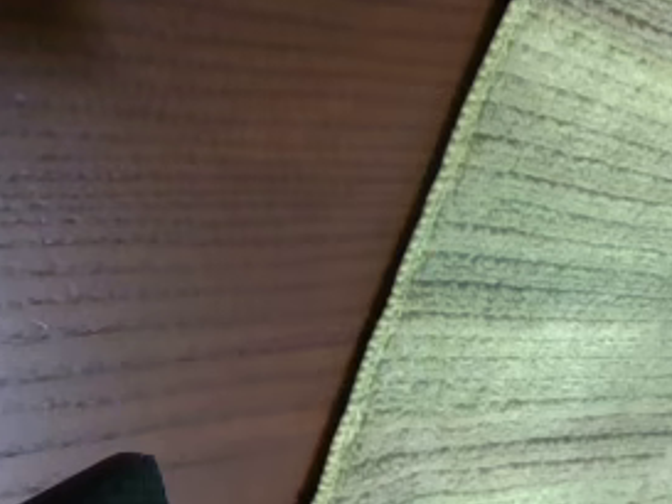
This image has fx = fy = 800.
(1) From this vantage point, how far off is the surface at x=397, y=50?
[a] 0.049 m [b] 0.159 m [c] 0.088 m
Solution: b
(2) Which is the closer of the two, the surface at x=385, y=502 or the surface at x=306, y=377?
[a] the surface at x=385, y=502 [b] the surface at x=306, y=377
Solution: b
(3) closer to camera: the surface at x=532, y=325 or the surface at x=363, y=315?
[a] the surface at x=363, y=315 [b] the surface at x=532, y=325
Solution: a
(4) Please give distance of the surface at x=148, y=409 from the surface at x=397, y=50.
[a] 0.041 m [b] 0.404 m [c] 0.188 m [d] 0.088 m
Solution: d
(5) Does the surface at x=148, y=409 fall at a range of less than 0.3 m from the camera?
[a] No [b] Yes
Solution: b
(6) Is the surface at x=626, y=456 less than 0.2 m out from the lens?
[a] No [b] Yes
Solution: a
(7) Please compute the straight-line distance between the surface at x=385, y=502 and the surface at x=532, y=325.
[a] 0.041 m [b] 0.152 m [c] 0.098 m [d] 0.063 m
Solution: d
